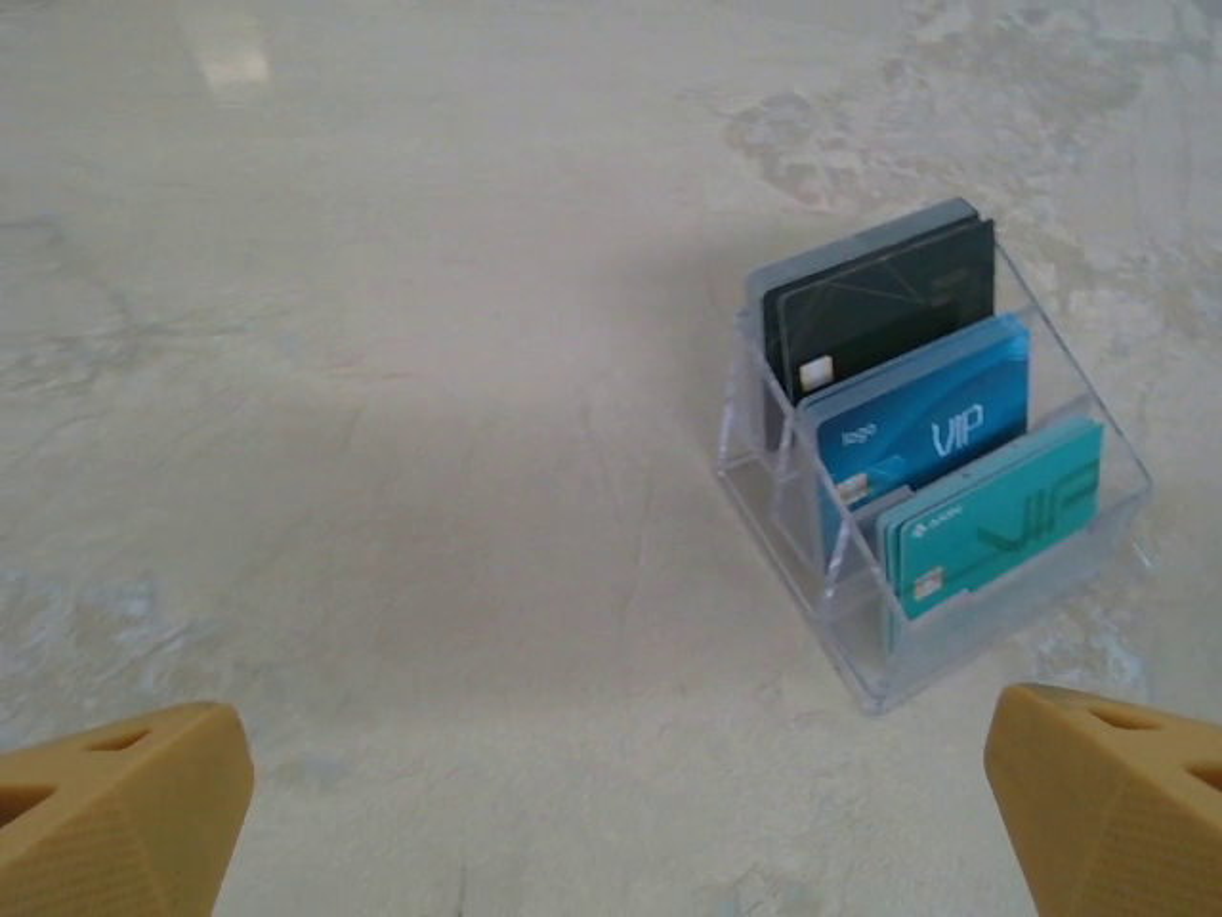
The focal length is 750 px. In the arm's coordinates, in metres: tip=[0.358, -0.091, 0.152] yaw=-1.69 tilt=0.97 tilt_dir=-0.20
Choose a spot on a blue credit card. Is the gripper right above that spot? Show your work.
Blue credit card: pixel (905, 421)
Spot straight below the gripper: (549, 806)
Gap right in the picture ~ 0.099 m
Gap up in the picture ~ 0.101 m
Picture right, in the arm's axes = (cos(yaw), sin(yaw)) = (cos(-1.69), sin(-1.69)) = (-0.119, -0.993)
Picture up, in the arm's axes = (-sin(yaw), cos(yaw)) = (0.993, -0.119)
Move = gap right * picture right + gap up * picture up = 0.099 * (-0.119, -0.993) + 0.101 * (0.993, -0.119) = (0.089, -0.110) m
New position = tip + move = (0.358, -0.091) + (0.089, -0.110) = (0.447, -0.201) m
Distance to move = sqrt(0.089**2 + (-0.110)**2) = 0.141 m
Lined up (within 0.02 m)? 0.141 >= 0.02, so no
